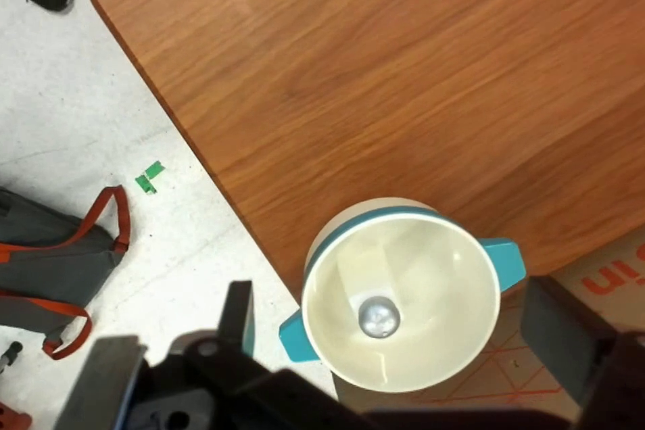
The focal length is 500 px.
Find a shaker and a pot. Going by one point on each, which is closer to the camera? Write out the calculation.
Shaker: at (370, 287), depth ≈ 31.6 cm
Pot: at (450, 297), depth ≈ 36.3 cm
Compare the depths: 31.6 < 36.3
Closer: shaker
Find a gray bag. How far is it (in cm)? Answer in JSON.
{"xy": [24, 271], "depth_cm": 98.7}
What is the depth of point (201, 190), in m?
1.104
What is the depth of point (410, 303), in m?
0.375
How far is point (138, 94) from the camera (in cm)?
103.7
